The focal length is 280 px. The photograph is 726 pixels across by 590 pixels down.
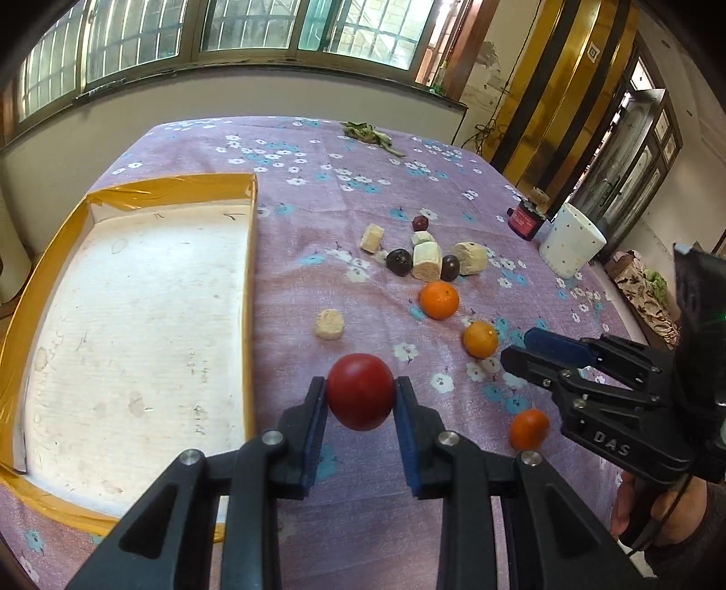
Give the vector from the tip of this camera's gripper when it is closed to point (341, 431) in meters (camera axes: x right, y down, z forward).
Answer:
(-0.010, 0.041, 0.037)

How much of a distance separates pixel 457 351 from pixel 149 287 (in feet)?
0.894

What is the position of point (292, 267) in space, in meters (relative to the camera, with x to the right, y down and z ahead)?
(-0.058, -0.040, 0.238)

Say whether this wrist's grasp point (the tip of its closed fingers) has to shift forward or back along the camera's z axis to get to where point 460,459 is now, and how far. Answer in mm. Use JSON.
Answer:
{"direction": "back", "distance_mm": 63}

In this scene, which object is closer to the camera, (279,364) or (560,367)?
(560,367)

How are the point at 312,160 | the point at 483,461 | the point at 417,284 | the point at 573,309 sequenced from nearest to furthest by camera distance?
the point at 483,461, the point at 417,284, the point at 573,309, the point at 312,160

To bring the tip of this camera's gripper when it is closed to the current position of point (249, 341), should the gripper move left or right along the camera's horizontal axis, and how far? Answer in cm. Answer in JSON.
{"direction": "left", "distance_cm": 7.0}

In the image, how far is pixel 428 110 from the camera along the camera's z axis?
3.599 feet

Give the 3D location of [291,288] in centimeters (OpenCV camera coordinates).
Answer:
(-5.6, -2.0, 22.7)

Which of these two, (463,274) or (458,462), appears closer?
(458,462)

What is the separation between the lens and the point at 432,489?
0.064 metres

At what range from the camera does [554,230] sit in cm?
36.2

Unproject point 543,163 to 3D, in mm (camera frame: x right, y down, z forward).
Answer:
(965, -778, 1064)

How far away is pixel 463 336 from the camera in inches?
9.05

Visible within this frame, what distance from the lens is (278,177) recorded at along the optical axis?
13.33 inches

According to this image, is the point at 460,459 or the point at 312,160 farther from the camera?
the point at 312,160

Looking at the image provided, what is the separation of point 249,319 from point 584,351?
22.5 cm

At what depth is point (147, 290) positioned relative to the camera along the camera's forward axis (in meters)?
0.188

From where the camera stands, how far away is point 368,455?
16.1 cm

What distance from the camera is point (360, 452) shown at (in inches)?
6.35

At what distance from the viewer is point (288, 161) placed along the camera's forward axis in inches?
14.76

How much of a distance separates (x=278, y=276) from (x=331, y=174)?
223 mm

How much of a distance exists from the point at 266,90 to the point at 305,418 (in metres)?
1.293

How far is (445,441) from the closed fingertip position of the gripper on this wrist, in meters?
0.062

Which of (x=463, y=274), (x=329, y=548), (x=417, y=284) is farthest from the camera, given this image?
(x=463, y=274)

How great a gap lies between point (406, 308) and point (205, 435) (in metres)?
0.187

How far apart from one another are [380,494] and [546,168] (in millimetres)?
1622
